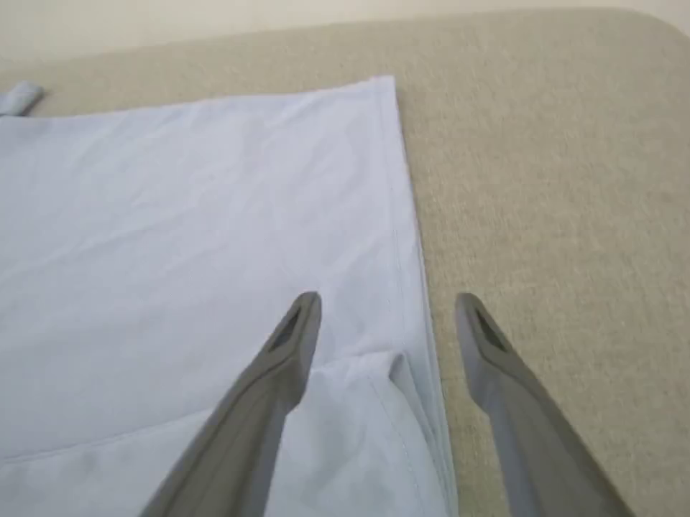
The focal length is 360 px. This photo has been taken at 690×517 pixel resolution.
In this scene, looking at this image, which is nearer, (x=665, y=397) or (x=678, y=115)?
(x=665, y=397)

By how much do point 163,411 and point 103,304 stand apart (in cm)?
6.9

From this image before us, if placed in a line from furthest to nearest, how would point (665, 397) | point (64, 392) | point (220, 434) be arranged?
point (64, 392) → point (665, 397) → point (220, 434)

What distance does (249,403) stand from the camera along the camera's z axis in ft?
0.236

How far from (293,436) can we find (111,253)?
5.85 inches

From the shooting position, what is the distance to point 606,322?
0.524ft

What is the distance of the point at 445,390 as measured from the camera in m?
0.160

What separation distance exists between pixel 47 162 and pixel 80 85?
4.04 inches

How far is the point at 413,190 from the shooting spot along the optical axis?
0.209 meters

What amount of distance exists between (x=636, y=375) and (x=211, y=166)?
26.5 cm

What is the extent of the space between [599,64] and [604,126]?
0.077m

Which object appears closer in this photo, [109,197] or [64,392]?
[64,392]

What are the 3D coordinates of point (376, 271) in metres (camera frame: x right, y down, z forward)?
(0.017, 0.007, 0.188)

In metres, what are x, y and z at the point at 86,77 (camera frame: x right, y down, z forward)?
(-0.228, -0.161, 0.334)

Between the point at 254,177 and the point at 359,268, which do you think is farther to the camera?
the point at 254,177

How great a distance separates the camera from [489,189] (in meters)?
0.203

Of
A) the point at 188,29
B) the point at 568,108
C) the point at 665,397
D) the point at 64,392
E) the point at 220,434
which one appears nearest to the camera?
the point at 220,434

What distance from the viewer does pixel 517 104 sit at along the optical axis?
0.237m

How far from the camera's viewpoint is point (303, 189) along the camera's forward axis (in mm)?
220

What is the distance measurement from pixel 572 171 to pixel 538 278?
0.263ft

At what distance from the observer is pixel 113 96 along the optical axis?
307mm

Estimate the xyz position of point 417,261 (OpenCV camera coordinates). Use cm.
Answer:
(3.9, 0.1, 18.8)

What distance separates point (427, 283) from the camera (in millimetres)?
181
